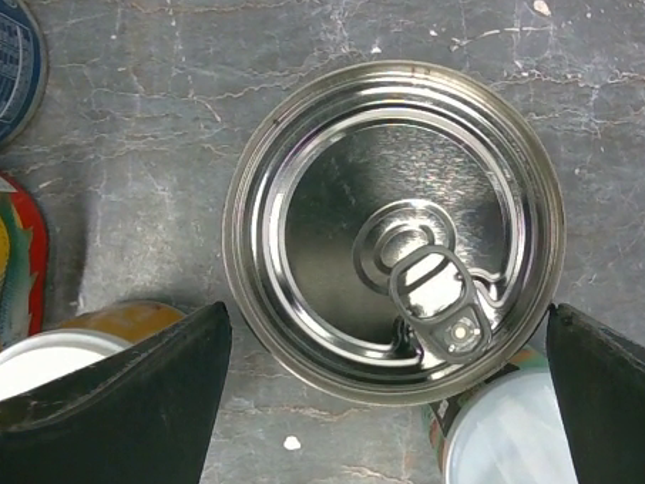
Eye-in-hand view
Question: In a top-bottom mirrored copy of this photo, which side shows the green-label white-lidded can at (513, 483), left or right?
Answer: Right.

Question: Which side of the orange-label can at (26, 366) is its near side to the gripper, right or left, as the camera sees it?
Answer: Right.

Question: A mislabeled point sits on the orange-label can at (26, 366) although it was supposed to mark the green-label white-lidded can at (513, 483). Is the mistake an offset to the left or right?
Answer: Left.

